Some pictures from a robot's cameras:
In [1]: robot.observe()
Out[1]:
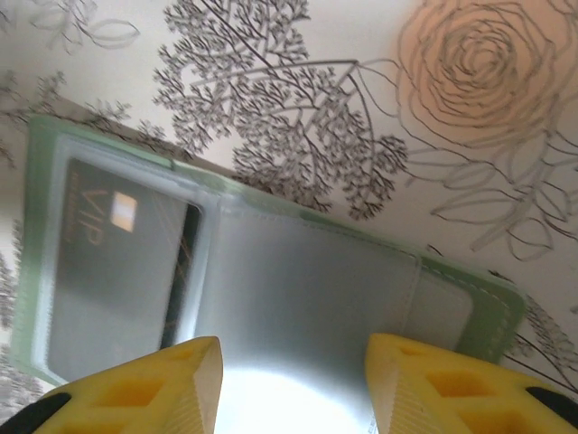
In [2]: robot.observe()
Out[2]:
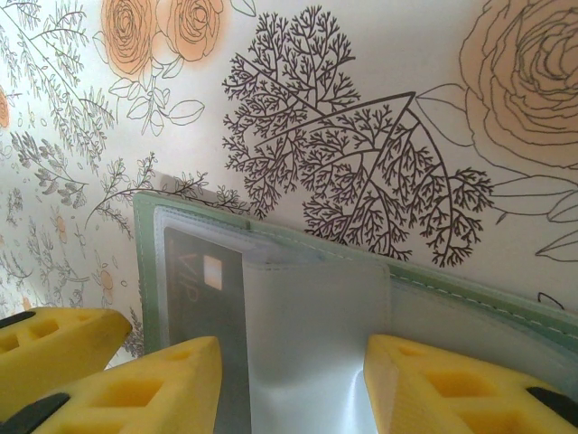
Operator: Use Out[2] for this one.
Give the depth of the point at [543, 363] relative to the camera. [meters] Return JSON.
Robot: {"value_m": 0.073}
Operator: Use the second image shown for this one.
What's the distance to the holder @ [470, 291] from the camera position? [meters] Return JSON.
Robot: {"value_m": 0.079}
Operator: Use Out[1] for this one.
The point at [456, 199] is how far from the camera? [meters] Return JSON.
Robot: {"value_m": 0.084}
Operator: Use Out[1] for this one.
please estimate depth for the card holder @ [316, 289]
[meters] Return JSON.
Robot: {"value_m": 0.099}
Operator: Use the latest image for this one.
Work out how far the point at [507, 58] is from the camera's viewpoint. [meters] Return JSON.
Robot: {"value_m": 0.067}
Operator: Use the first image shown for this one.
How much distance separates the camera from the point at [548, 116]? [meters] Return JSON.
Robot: {"value_m": 0.075}
